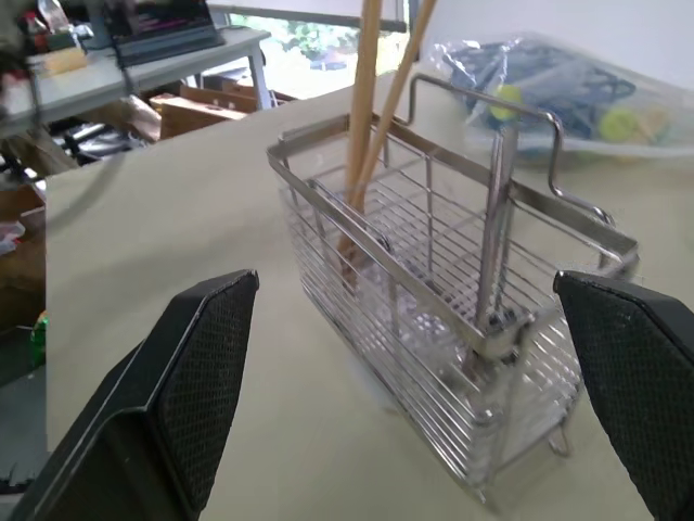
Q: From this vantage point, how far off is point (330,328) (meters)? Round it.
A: 0.34
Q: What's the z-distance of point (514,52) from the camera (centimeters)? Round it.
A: 54
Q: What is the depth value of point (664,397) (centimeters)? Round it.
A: 7
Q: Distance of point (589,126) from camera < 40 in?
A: Yes
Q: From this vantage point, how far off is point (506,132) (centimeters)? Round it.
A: 18
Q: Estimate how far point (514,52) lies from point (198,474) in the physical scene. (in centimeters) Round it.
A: 61
